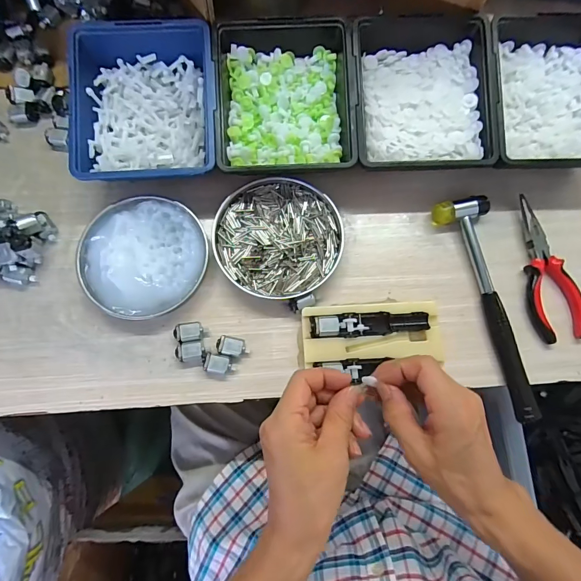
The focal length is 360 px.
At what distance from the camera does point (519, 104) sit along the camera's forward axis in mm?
407

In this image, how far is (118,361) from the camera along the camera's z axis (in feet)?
1.218

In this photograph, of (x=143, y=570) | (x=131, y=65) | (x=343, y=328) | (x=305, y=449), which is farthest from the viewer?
(x=143, y=570)

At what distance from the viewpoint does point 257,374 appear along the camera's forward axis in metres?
0.372

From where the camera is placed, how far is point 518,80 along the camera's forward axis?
0.407 metres

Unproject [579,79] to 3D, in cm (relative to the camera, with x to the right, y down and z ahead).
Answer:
(32.4, -23.6, 40.6)

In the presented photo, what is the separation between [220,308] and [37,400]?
0.660ft

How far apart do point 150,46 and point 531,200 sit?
48.1 cm

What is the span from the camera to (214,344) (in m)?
0.372

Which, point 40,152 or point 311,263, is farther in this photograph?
point 40,152

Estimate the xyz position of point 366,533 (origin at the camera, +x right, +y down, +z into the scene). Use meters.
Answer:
(0.075, 0.242, 0.360)

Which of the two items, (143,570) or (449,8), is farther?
(143,570)

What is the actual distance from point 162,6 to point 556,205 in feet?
1.776

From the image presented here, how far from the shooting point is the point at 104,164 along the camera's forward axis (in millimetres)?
376

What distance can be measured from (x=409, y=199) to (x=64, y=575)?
0.776 meters

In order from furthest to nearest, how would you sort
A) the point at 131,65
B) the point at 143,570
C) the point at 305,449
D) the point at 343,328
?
the point at 143,570, the point at 131,65, the point at 343,328, the point at 305,449

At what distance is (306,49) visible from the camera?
0.407 meters

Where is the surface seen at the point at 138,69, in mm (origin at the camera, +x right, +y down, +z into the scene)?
(-170, -247, 406)

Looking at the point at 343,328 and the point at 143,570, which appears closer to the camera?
the point at 343,328

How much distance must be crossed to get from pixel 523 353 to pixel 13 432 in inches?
24.70

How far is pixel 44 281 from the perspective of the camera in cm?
39.4

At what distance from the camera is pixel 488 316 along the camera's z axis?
0.384 m

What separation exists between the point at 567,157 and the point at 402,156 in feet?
0.569
